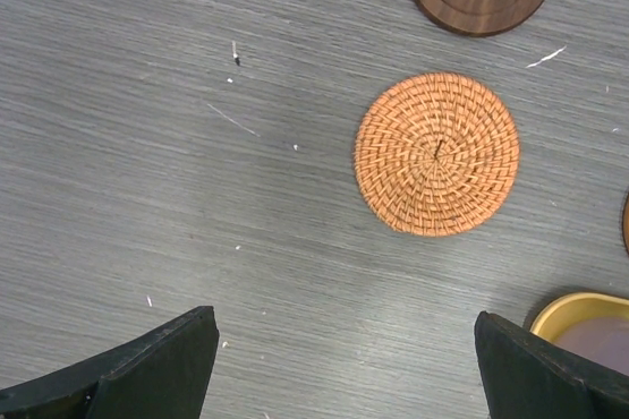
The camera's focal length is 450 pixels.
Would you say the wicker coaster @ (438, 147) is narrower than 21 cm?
Yes
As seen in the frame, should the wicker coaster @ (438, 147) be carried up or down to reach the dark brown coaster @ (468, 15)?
up
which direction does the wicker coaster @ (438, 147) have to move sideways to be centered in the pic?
left
